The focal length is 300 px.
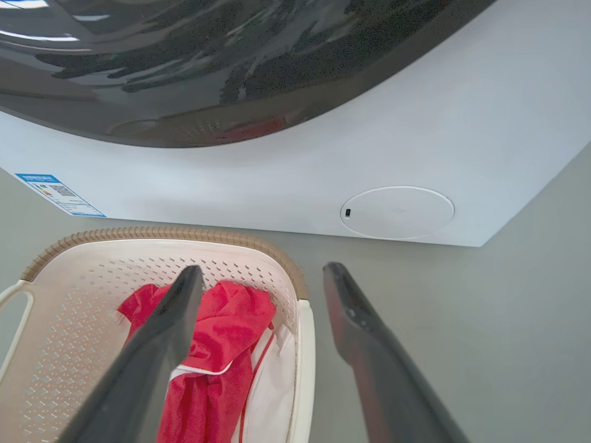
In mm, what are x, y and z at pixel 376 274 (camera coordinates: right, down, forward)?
(99, 66, 387)

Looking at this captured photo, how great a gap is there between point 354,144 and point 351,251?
169 millimetres

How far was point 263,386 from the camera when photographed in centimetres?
29.9

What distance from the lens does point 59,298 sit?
1.024 ft

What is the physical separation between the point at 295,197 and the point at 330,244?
0.334ft

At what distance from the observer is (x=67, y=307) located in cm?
32.1

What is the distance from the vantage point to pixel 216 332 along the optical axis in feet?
0.94

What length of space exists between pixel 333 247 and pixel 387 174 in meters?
0.14

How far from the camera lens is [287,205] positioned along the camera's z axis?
1.192 ft

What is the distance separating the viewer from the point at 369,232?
40.1 cm

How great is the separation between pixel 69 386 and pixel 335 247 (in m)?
0.37

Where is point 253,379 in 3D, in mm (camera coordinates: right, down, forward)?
(-43, 165, 302)

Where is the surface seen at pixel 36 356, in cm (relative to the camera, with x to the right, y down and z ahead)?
(-28.6, 14.9, 28.5)

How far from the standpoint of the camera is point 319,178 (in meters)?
0.32

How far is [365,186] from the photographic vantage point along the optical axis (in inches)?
12.89

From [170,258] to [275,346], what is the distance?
14.9 cm

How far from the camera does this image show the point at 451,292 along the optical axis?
0.36 meters

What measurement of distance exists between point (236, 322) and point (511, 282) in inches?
12.13
